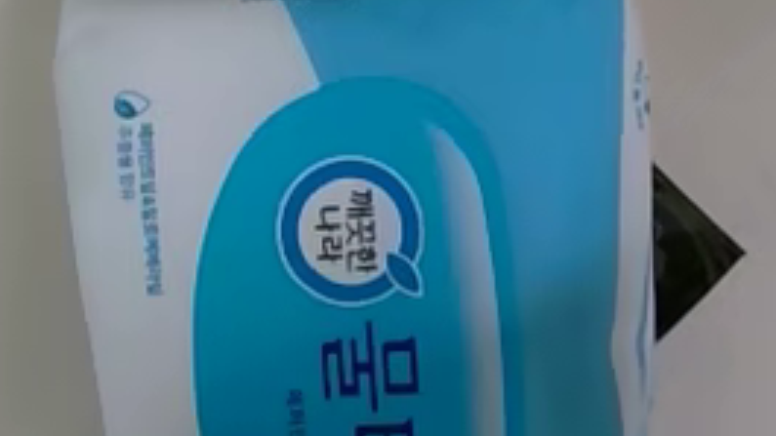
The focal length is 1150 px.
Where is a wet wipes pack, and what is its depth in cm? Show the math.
Location: (358, 115)
Edges: (102, 385), (652, 328)
Span in the image = sqrt((652 - 102)^2 + (385 - 328)^2) = 553 px
Real span: about 7.6 cm
Distance from the camera = focal length * real span / span in the image = 1150 * 7.6 / 553 = 15.8 cm
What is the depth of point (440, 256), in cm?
14.7
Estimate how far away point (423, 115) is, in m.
0.147
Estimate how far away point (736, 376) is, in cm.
19.9
